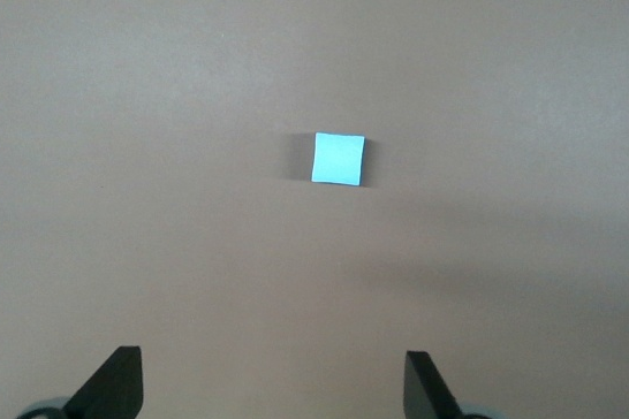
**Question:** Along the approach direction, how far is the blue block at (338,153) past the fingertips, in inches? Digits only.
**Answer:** 15.5

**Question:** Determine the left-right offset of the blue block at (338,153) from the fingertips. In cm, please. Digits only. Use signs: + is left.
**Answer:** -5.4

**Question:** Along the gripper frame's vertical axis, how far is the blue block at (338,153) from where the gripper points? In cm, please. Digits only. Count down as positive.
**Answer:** -9.4

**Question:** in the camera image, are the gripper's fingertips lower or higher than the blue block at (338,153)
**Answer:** lower

